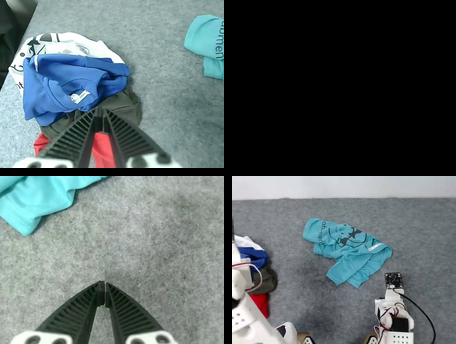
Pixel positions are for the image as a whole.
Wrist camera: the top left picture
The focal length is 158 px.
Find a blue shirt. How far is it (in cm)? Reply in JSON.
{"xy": [70, 84], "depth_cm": 28.8}
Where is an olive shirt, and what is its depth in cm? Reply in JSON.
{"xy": [121, 107], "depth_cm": 30.1}
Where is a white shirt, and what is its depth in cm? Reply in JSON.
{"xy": [66, 44], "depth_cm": 32.9}
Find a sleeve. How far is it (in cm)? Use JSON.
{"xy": [206, 45], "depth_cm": 32.2}
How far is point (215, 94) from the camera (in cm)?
30.5
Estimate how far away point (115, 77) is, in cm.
32.4
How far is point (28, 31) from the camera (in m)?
0.49
